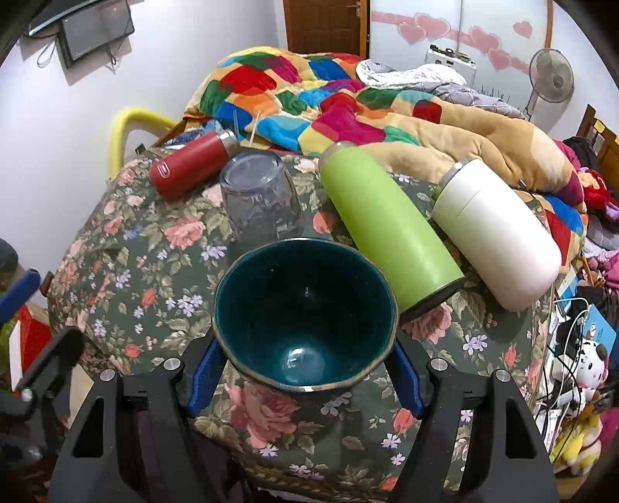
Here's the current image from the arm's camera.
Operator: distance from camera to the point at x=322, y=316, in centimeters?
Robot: ~13.0 cm.
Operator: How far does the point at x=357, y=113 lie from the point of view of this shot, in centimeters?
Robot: ~50.7 cm.
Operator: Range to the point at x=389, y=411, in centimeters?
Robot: ~14.6 cm.
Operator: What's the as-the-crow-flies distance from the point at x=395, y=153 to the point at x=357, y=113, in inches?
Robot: ~7.6 in.
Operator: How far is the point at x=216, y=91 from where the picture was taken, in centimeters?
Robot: ~54.7 cm.
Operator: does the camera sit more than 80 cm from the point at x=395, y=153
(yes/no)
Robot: No.
